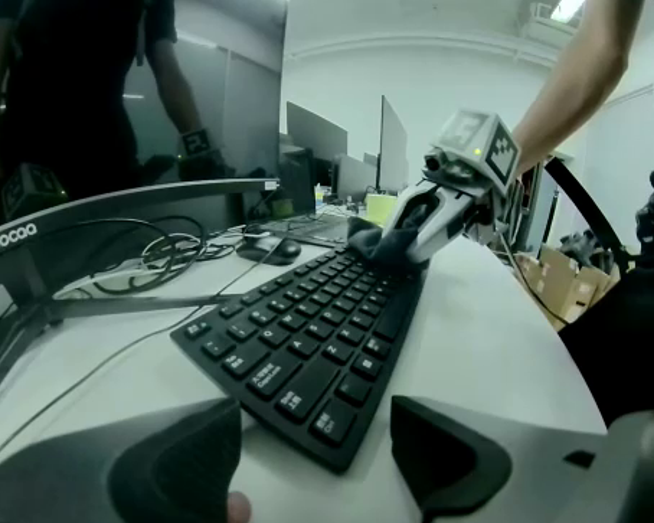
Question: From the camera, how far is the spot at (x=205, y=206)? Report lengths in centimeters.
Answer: Around 40.2 centimeters.

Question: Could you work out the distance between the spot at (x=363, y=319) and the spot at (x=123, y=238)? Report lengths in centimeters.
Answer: Roughly 37.5 centimeters in a straight line.

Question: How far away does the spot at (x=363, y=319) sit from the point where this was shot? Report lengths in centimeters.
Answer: Approximately 15.6 centimeters.

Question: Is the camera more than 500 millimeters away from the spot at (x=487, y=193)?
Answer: Nope

